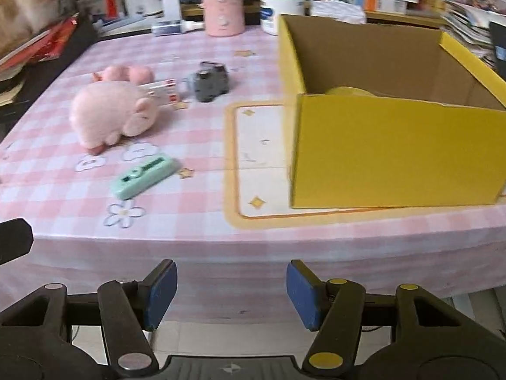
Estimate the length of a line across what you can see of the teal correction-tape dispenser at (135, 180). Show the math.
Actual size ≈ 7.0 cm
Opposite edges: (114, 194), (173, 158)
Apparent size = √((173 - 114)² + (194 - 158)²) = 69 px
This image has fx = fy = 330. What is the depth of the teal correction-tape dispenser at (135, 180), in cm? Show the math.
Distance from the camera = focal length · actual size / apparent size = 330 · 7.0 / 69 = 33.5 cm
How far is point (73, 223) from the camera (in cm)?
29.4
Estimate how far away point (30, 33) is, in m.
0.585
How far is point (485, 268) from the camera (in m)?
0.303
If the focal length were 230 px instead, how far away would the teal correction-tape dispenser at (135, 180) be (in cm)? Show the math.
Distance from the camera = focal length · actual size / apparent size = 230 · 7.0 / 69 = 23.3 cm
